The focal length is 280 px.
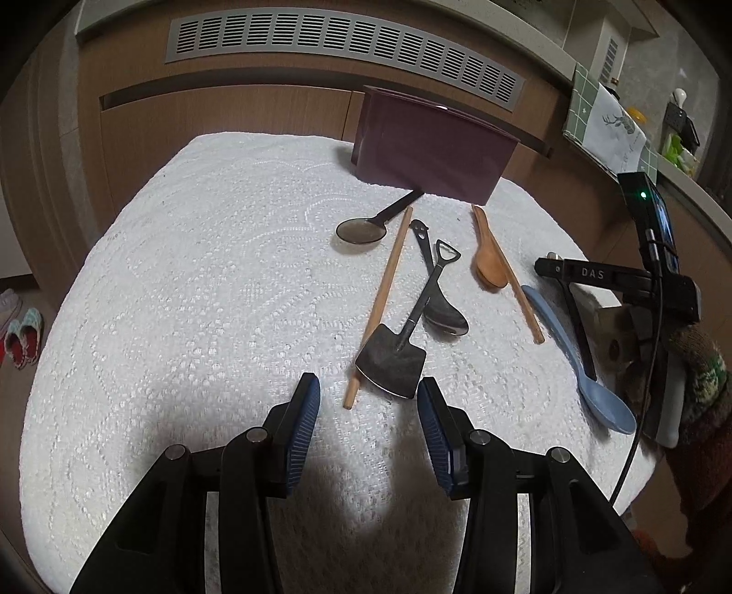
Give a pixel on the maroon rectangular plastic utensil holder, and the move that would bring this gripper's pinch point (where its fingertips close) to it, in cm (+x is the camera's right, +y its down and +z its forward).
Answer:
(430,150), offset (6.9, -20.6, 13.3)

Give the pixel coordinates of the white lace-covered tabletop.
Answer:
(192, 292)

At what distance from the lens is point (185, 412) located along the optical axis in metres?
0.099

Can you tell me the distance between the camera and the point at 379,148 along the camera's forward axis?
0.846ft

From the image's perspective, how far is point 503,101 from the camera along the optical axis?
0.357 metres

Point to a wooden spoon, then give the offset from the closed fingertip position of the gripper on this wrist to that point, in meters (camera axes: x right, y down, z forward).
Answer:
(490,265), offset (0.102, -0.071, 0.084)

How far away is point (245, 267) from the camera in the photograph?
6.48 inches

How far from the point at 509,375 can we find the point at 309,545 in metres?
0.141

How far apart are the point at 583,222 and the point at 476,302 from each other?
725 mm

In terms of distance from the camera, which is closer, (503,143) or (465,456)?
(465,456)

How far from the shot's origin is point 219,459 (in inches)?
2.68

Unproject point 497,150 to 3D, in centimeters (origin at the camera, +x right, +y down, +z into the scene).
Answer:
(15.3, -18.7, 26.6)

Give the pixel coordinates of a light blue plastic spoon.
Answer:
(605, 406)

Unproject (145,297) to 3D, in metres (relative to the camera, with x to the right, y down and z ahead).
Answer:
(-0.133, -0.007, 0.130)

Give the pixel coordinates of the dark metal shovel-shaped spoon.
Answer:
(402, 338)

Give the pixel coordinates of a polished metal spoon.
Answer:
(438, 301)

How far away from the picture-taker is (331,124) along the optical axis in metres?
0.369

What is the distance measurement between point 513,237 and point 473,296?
0.151 meters

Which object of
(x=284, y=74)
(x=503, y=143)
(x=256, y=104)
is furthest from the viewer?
(x=256, y=104)

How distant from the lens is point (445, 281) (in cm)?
20.0

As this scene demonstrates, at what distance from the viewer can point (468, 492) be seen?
64mm

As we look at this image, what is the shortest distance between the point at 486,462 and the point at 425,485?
0.053 metres

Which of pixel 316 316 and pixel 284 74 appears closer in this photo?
pixel 316 316
